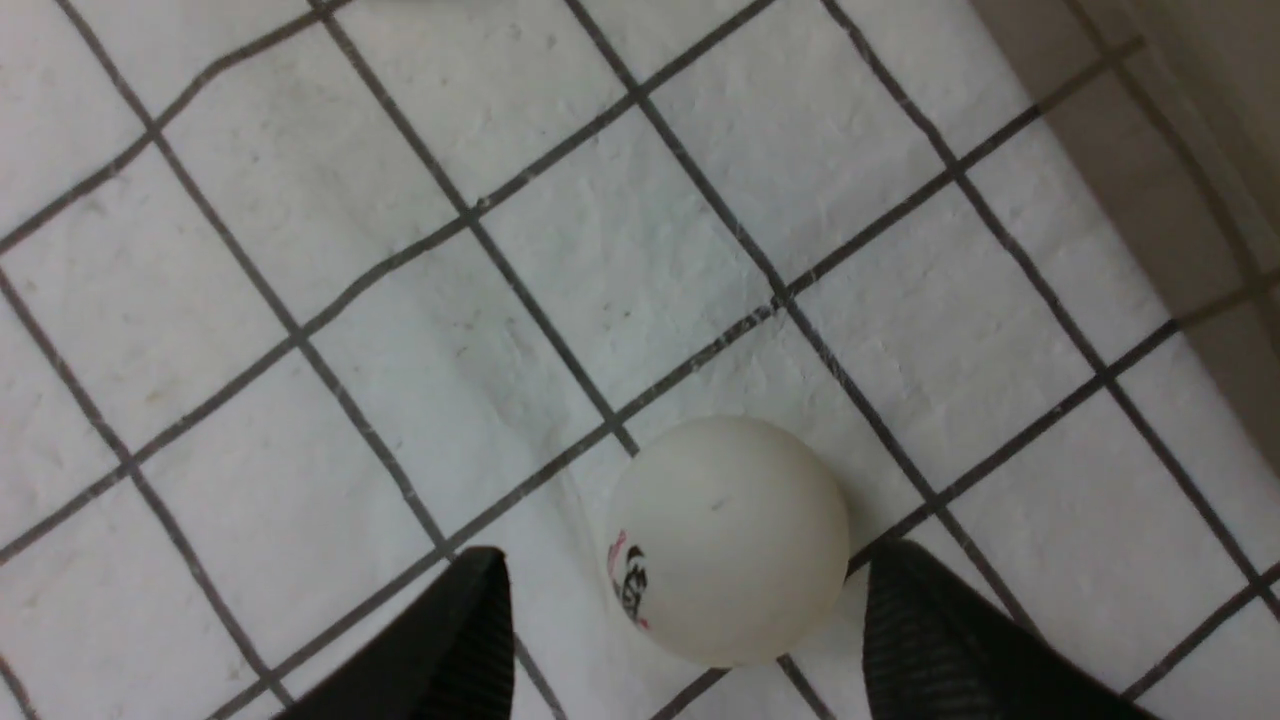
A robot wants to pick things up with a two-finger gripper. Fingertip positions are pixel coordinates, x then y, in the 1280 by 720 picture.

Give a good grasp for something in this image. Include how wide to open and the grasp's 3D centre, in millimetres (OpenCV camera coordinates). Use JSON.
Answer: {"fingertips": [[571, 628], [868, 431]], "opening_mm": 62, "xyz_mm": [11, 27, 158]}

